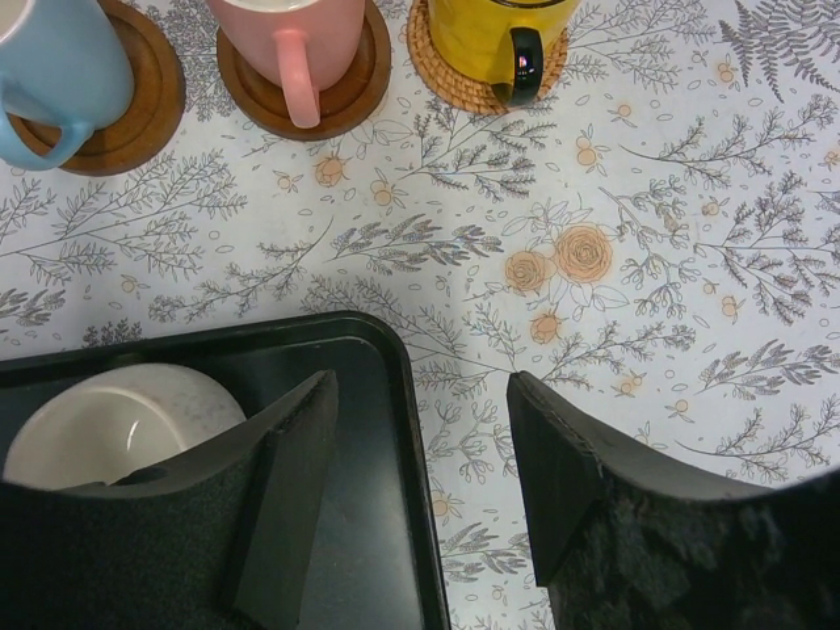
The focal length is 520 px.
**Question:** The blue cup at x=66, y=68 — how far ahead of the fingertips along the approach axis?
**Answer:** about 17.0 cm

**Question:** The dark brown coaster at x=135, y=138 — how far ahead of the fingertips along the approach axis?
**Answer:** about 20.4 cm

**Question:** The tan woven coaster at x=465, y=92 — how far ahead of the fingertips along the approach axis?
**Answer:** about 24.6 cm

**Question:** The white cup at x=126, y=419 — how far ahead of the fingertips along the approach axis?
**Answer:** about 4.0 cm

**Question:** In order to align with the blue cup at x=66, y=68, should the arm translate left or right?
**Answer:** left

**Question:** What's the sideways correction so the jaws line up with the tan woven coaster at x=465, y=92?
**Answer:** right: 2.6 cm

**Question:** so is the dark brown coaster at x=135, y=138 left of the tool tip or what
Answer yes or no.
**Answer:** yes

